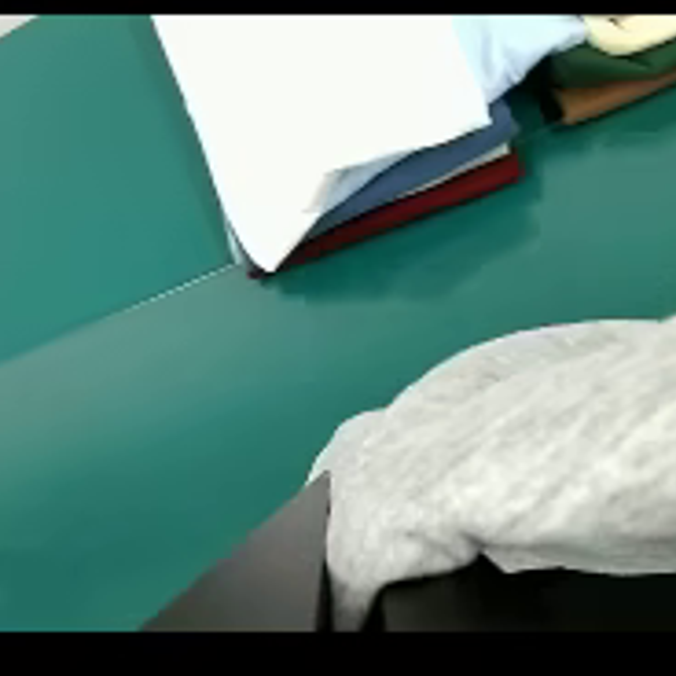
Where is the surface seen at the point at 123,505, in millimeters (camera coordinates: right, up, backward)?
(-135, -105, -521)

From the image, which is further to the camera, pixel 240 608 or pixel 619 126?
pixel 619 126

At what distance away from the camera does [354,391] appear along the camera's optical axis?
0.50m

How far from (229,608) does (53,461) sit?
48.1 centimetres

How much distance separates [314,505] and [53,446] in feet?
1.49

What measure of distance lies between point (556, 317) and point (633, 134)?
121mm

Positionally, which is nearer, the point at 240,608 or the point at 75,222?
the point at 240,608

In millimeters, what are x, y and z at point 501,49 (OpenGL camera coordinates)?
(91, 162, -483)

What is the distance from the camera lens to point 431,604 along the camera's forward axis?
0.360 feet

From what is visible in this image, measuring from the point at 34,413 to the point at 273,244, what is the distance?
0.23m

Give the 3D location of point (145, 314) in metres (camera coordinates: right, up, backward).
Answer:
(-0.132, 0.016, -0.571)

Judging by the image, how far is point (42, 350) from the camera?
1.935ft

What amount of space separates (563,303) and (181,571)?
270 millimetres

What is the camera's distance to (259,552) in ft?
0.41

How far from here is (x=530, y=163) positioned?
1.699ft

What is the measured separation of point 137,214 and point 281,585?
20.22 inches

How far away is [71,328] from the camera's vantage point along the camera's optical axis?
58.6cm

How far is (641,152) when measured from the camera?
1.635 feet

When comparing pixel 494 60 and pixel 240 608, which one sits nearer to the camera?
pixel 240 608

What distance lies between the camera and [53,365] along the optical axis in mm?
582

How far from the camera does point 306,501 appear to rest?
0.15 m
